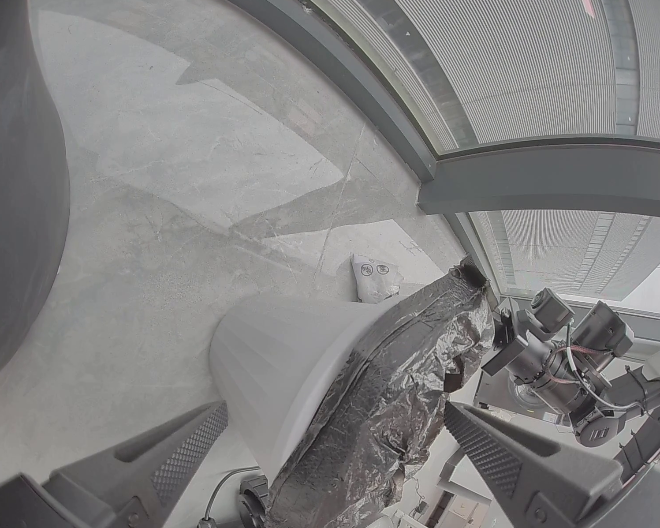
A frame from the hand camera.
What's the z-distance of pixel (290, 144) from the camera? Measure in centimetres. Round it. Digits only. 34
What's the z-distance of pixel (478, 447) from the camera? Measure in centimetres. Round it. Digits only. 6
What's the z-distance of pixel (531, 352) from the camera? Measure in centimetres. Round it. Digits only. 17
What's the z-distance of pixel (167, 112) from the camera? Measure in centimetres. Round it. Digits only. 22
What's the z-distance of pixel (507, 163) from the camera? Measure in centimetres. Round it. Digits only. 44
